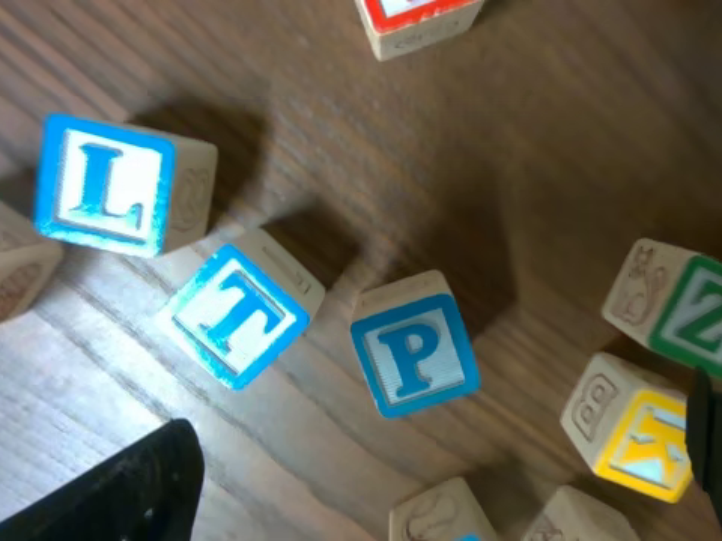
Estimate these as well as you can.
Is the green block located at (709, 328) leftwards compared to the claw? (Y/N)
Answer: N
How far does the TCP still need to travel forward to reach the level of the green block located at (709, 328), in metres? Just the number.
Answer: 0.047
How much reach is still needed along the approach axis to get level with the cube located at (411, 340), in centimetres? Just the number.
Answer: 3.9
